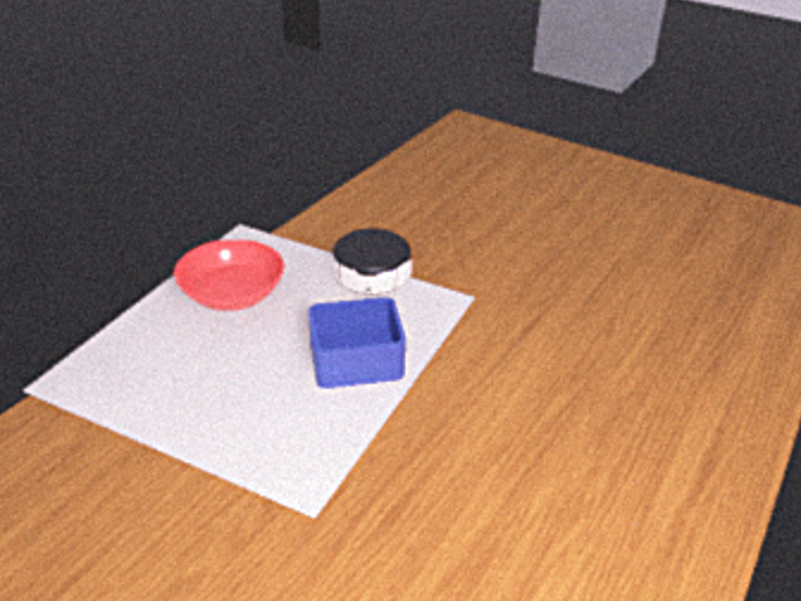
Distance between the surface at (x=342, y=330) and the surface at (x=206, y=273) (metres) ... 0.184
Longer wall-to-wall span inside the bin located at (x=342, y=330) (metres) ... 0.074
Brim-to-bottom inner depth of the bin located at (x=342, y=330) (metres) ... 0.038
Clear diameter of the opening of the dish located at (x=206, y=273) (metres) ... 0.105
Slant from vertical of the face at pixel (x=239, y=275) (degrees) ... 88
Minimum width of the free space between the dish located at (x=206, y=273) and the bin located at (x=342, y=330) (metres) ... 0.068
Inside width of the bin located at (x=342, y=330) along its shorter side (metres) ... 0.064
